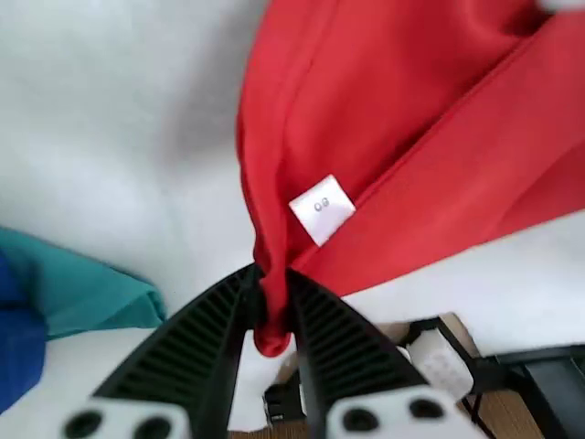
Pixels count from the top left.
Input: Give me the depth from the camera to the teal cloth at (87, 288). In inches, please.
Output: 7.4
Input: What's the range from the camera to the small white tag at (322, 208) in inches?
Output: 6.5
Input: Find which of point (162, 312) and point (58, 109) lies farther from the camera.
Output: point (162, 312)
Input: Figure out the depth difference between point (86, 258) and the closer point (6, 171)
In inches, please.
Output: 1.1
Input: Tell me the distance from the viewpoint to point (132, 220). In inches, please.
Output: 7.3
